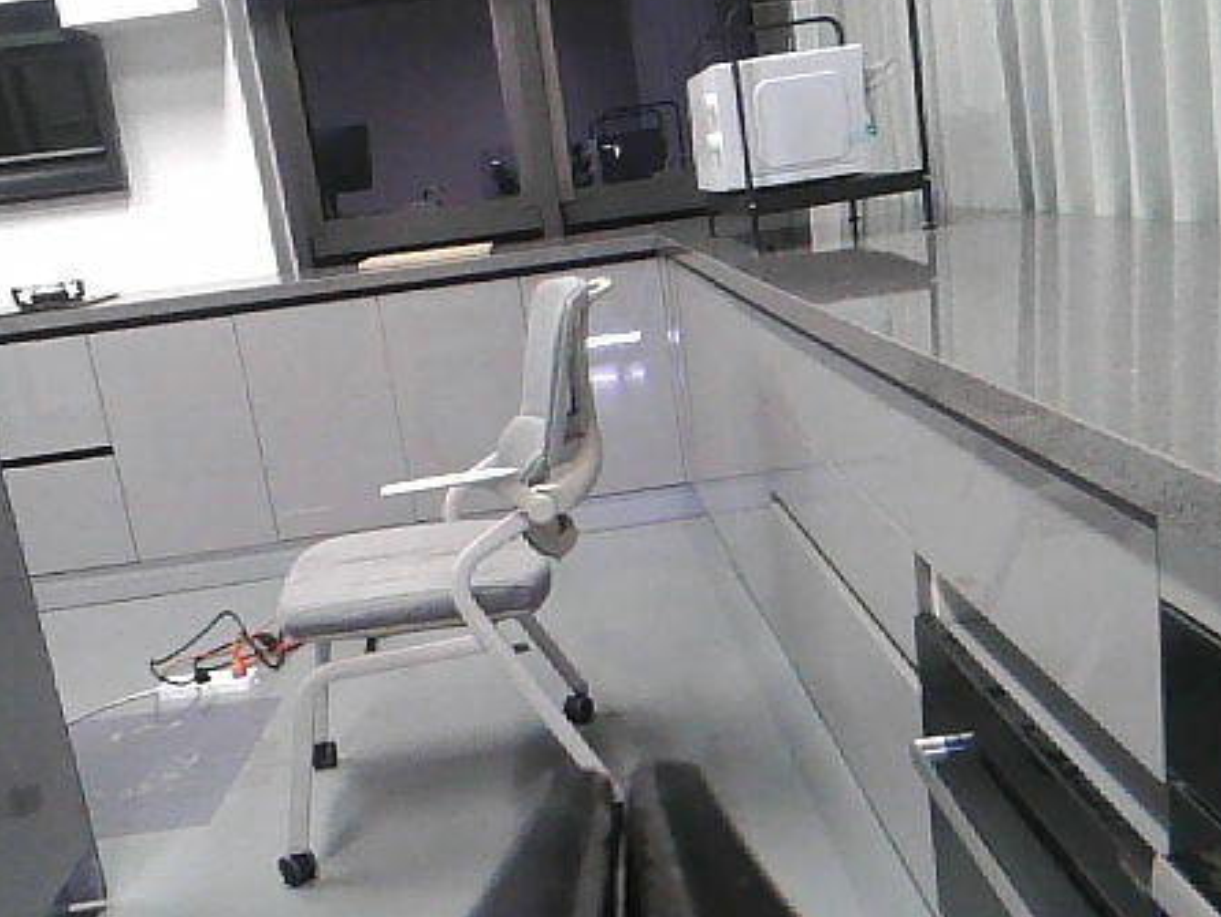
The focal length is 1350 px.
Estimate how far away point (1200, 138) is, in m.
2.057
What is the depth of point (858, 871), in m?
1.800
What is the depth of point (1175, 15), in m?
2.090
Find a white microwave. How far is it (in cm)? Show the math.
Position in the image: (808, 127)
Edge pixels: (771, 54), (788, 182)
Span in the image = √((788 − 771)² + (182 − 54)²) = 129 px
Physical span ≈ 25.1 cm
Distance = focal length × physical span / span in the image = 1350 × 25.1 / 129 = 262.7 cm
